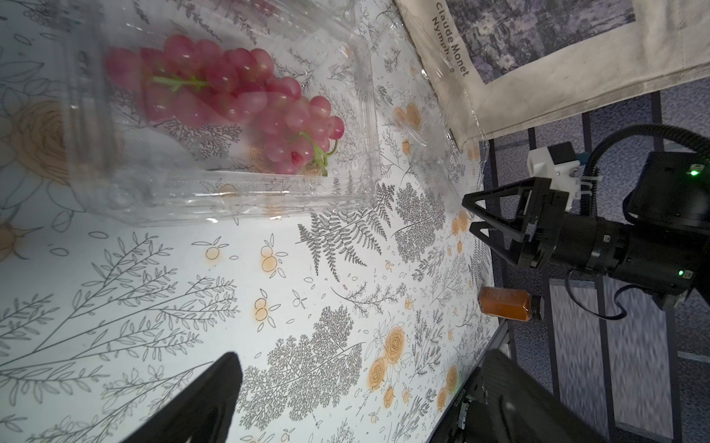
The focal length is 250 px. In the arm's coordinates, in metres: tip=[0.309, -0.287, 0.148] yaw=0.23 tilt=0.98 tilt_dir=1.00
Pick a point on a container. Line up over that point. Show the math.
Container: at (161, 172)
Going straight down, the gripper lands at: (231, 313)
Gap right in the picture ≈ -0.049 m
Gap up in the picture ≈ 0.088 m
Picture right, in the arm's axes = (cos(yaw), sin(yaw)) = (cos(0.23), sin(0.23)) = (0.974, 0.228)
Picture up, in the arm's axes = (-sin(yaw), cos(yaw)) = (-0.228, 0.974)
Move = gap right × picture right + gap up × picture up = -0.049 × (0.974, 0.228) + 0.088 × (-0.228, 0.974) = (-0.068, 0.075) m
New position = tip + move = (0.309, -0.287) + (-0.068, 0.075) = (0.241, -0.212) m
Distance to move = √((-0.068)² + 0.075²) = 0.101 m
Lined up already (within 0.02 m)? 0.101 ≥ 0.02, so no
